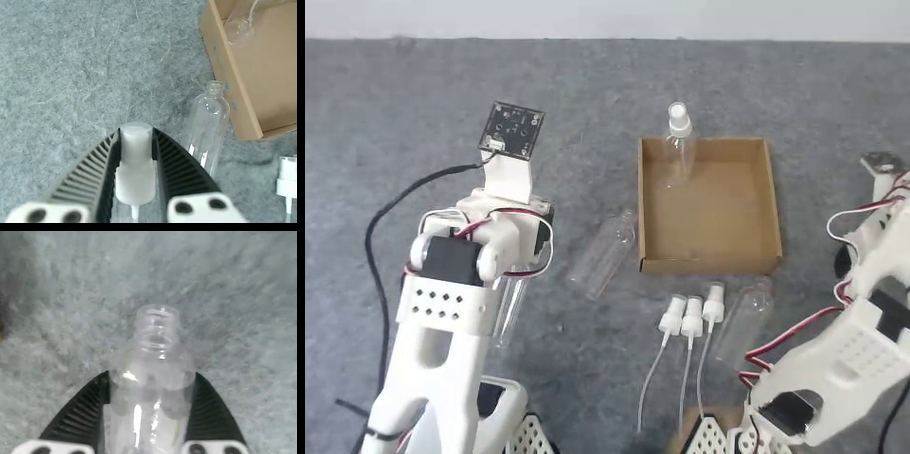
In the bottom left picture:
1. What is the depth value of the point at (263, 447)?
16.7 centimeters
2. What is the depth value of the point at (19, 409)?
16.2 centimeters
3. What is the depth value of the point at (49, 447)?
7.4 centimeters
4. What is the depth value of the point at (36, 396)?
15.6 centimeters
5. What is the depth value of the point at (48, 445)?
7.4 centimeters
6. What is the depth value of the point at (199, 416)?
9.6 centimeters
